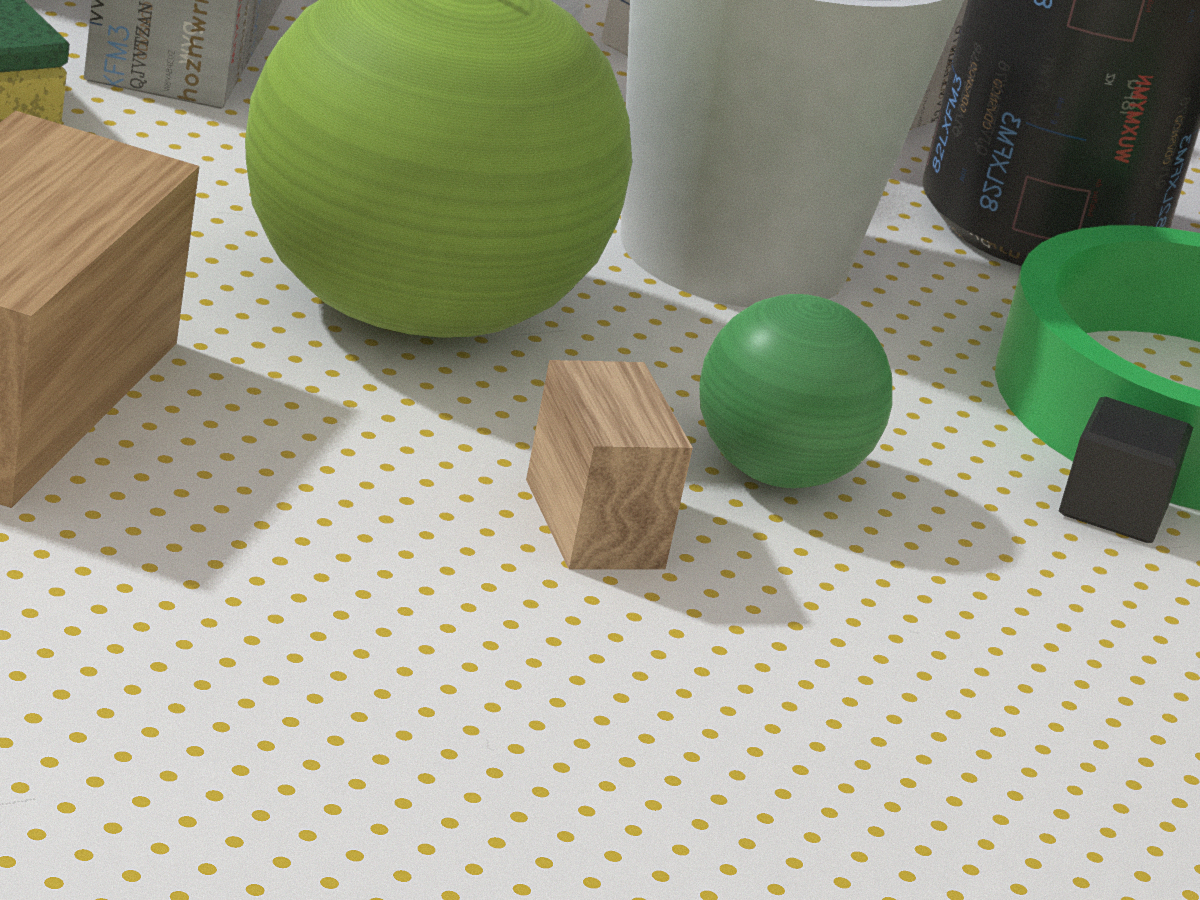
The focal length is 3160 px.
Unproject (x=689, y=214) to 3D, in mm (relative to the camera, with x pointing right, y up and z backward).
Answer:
(20, 53, -715)

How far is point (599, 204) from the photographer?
0.659 meters

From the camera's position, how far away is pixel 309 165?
64.5cm

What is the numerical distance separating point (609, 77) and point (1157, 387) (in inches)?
5.26

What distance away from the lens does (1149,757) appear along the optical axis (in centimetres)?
59.2

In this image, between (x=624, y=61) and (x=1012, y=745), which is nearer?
(x=1012, y=745)

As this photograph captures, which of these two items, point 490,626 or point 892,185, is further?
point 892,185

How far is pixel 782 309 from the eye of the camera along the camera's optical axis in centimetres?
64.0

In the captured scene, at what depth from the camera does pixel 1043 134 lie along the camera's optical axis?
2.457 feet

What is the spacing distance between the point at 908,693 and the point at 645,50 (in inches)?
7.12

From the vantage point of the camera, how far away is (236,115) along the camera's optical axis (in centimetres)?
76.6

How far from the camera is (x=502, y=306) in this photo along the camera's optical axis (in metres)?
0.659

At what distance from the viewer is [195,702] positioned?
55.3cm

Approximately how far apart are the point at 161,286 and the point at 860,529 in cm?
15.1

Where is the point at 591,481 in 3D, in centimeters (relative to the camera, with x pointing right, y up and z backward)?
(-0.2, -0.6, -60.3)

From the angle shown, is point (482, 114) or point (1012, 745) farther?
point (482, 114)

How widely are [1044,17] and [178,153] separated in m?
0.205
